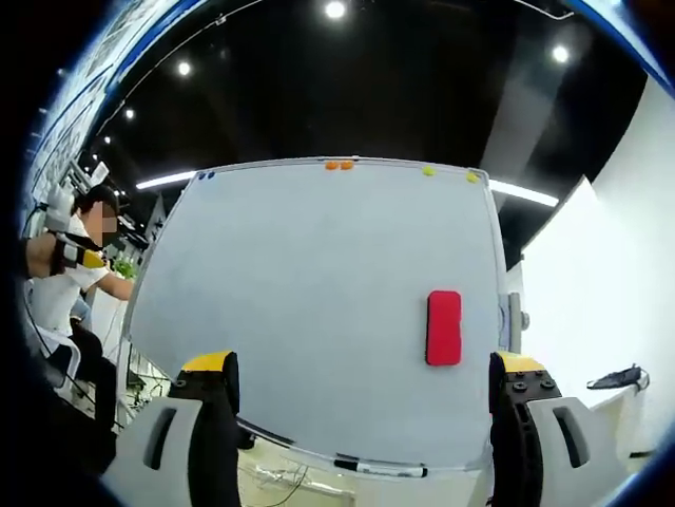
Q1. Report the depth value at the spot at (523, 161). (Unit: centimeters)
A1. 184.8 cm.

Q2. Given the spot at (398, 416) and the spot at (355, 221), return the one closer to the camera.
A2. The spot at (398, 416).

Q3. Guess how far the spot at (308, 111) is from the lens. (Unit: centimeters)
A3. 181.3 cm.

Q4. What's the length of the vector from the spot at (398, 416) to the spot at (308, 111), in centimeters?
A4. 232.4 cm.

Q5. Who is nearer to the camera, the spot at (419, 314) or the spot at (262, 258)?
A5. The spot at (419, 314).

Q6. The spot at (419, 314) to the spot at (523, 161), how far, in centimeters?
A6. 263.6 cm.

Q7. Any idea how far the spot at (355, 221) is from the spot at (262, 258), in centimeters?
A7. 19.3 cm.

